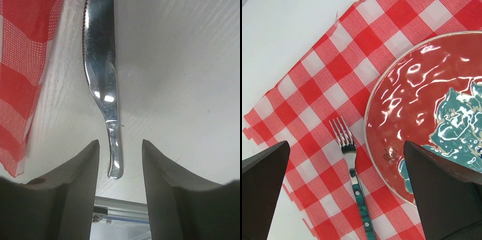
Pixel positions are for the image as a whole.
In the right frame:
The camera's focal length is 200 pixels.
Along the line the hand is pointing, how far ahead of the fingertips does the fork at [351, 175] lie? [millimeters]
Close to 41 mm.
